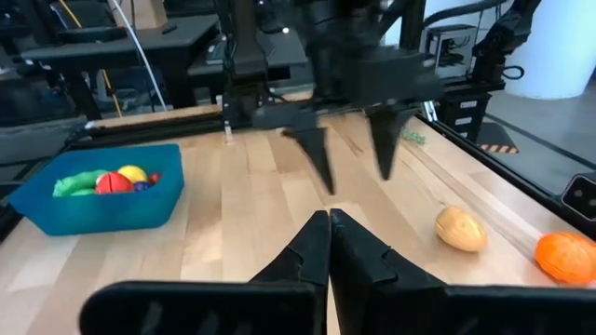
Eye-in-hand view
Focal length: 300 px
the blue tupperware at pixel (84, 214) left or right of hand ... left
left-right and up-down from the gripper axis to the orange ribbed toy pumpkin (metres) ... right 0.249 / down 0.118
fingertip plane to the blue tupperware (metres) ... 0.239
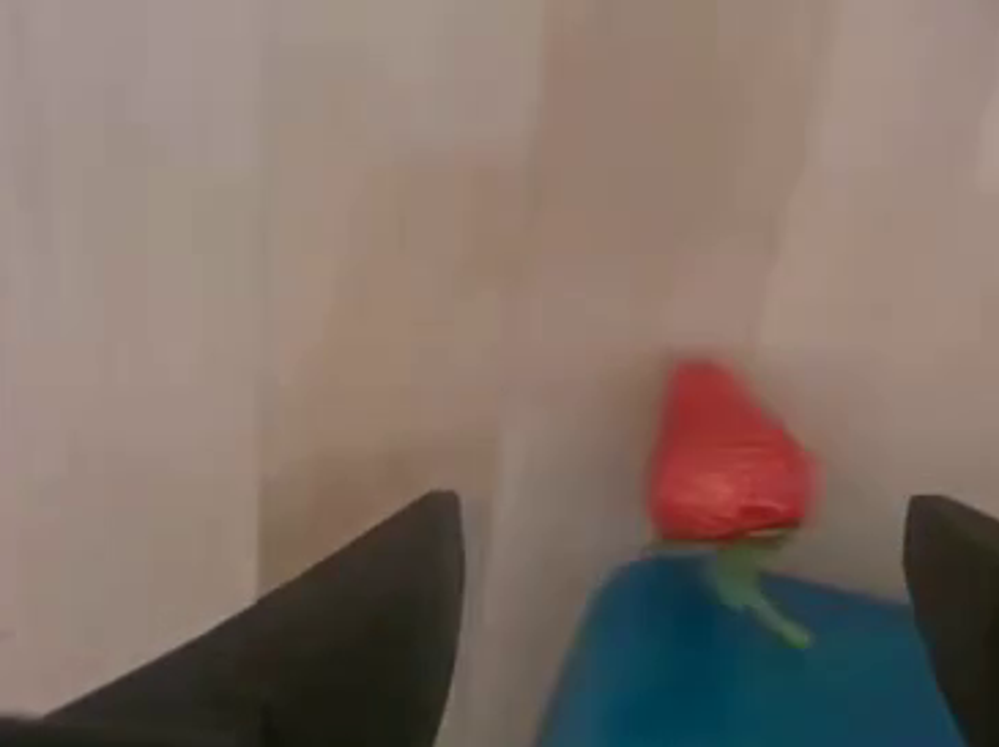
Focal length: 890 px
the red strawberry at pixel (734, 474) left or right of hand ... right
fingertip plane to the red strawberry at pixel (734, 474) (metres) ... 0.051
